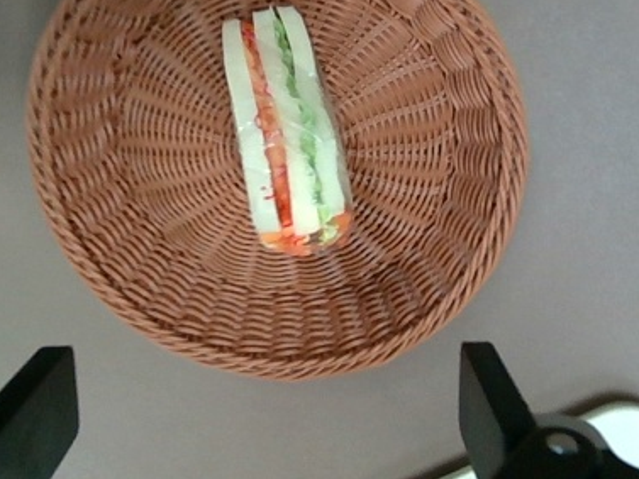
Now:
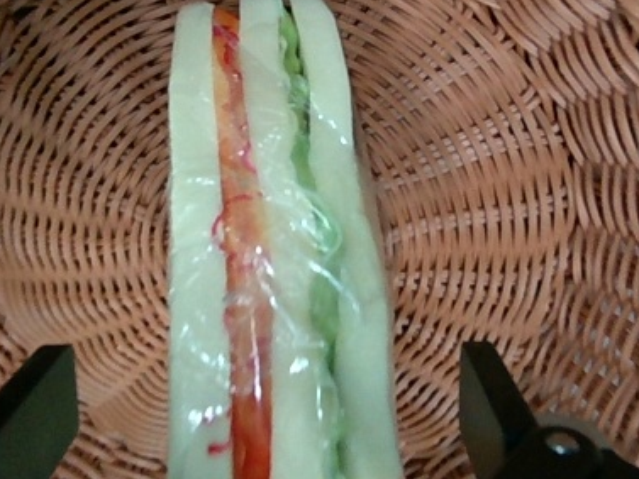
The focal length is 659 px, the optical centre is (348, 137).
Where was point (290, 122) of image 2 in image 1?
[284, 71]
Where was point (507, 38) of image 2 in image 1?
[396, 13]
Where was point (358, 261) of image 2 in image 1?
[322, 125]
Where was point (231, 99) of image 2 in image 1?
[255, 63]
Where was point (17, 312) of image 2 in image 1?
[156, 206]
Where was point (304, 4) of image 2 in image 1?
[285, 12]
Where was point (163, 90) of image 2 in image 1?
[220, 67]
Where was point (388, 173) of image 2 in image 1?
[345, 95]
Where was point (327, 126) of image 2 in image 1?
[303, 69]
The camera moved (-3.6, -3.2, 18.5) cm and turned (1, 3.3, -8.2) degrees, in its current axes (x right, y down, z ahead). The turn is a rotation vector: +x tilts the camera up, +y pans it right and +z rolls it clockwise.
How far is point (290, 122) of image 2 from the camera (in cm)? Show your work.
Match in image 1: (284, 71)
Lens distortion: small
With the camera's turn undone = (284, 71) rotated by (-1, -3.3, 8.2) degrees = (255, 71)
Shift in y = 71 - 122 = -51 px
Pixels from centre = 71 - 137 = -66 px
Depth = (focal length * move down - pixels from centre * move ahead) / shift = (659 * (-3.2) - (-66) * 18.5) / (-51) = (-2108.8 - (-1221)) / (-51) = -887.8 / (-51) = 17.4 cm
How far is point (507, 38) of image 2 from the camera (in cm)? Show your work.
Match in image 1: (396, 13)
Lens distortion: small
With the camera's turn undone = (396, 13) rotated by (-1, -3.3, 8.2) degrees = (374, 31)
Shift in x = 374 - 507 = -133 px
Pixels from centre = 374 - 348 = 26 px
Depth = (focal length * move right - pixels from centre * move ahead) / shift = (659 * (-3.6) - 26 * 18.5) / (-133) = (-2372.4 - 481) / (-133) = -2853.4 / (-133) = 21.5 cm
